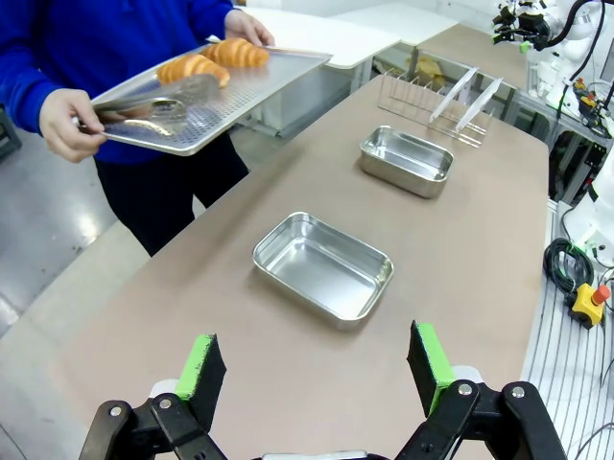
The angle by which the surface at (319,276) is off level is 0°.
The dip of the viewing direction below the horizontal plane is 48°.
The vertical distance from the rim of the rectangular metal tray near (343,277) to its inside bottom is 42 mm.
